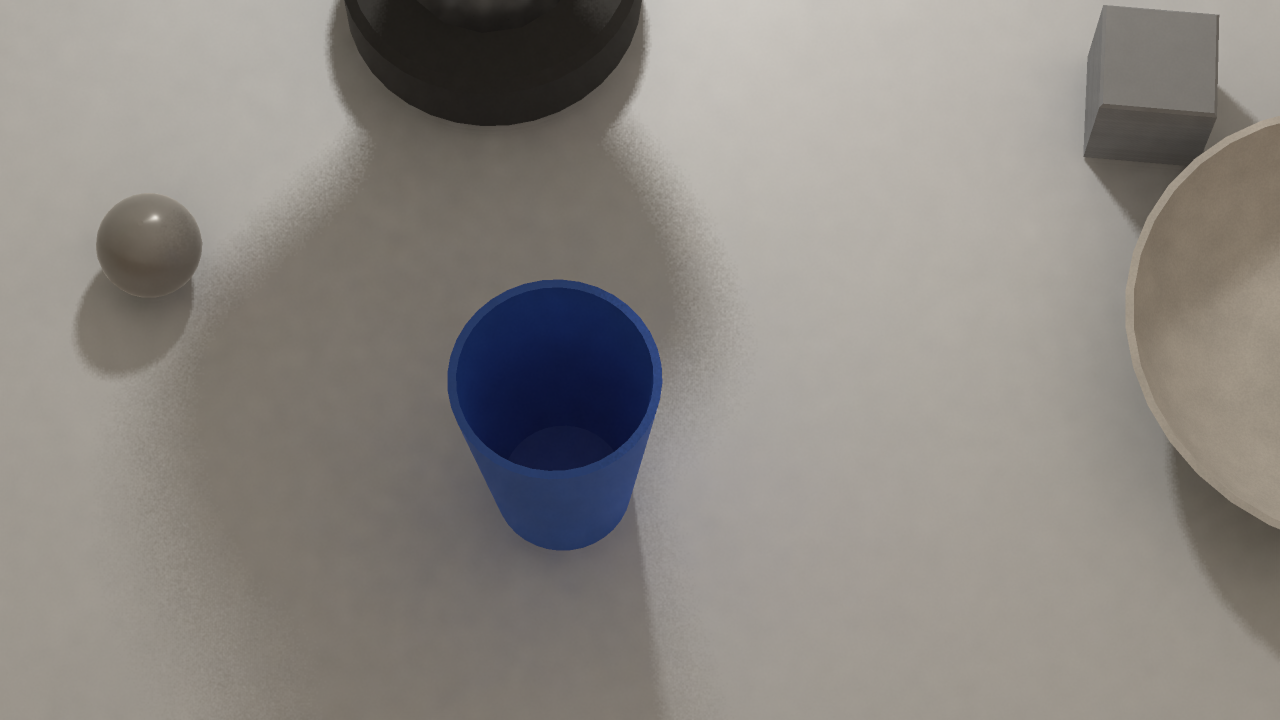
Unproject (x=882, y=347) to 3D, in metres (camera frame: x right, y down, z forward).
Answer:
(0.093, -0.005, 1.082)

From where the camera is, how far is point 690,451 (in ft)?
3.499

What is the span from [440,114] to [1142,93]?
0.891 ft

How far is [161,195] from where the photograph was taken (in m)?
1.073

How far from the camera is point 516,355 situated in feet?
3.307

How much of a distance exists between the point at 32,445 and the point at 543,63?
0.794 ft

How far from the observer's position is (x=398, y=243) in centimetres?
109.9

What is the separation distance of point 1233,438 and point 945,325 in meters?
0.116

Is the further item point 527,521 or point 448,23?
point 448,23

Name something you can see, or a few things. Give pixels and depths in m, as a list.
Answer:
- block (1151, 85): 1.074 m
- cup (556, 407): 1.053 m

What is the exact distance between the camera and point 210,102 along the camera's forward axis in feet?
3.682

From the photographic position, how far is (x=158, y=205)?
1.064 m

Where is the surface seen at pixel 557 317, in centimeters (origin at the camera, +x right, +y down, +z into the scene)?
(-2.9, -1.5, 99.2)

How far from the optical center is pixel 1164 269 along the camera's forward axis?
1.067 m

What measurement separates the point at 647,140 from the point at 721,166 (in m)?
0.031

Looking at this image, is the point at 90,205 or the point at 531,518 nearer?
the point at 531,518

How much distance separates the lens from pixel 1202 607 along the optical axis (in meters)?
1.043
